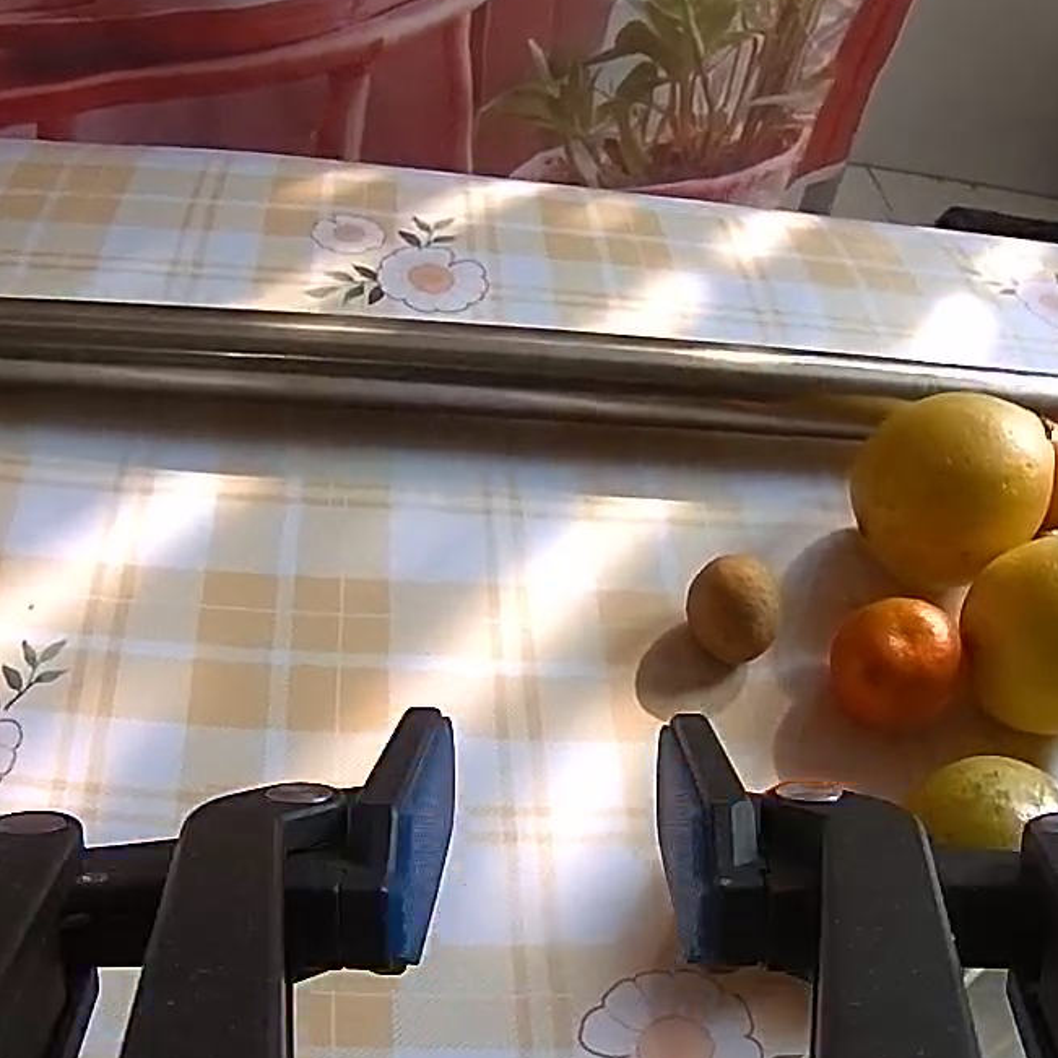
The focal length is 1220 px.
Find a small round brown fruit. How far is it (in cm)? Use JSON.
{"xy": [737, 595], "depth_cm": 30.6}
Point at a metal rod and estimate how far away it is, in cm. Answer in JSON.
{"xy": [195, 353], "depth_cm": 34.1}
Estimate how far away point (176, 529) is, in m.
0.32
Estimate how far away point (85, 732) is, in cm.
26.8
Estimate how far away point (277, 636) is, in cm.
30.0
